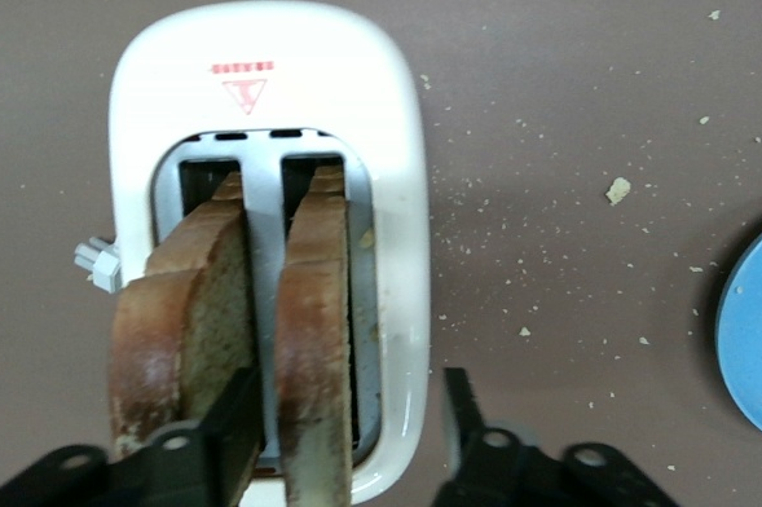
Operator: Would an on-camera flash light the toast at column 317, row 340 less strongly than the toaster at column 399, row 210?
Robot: no
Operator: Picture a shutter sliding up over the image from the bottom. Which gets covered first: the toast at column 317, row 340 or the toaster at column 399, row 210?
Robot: the toast
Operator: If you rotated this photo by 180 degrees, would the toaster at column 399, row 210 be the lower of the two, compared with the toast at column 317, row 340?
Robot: yes
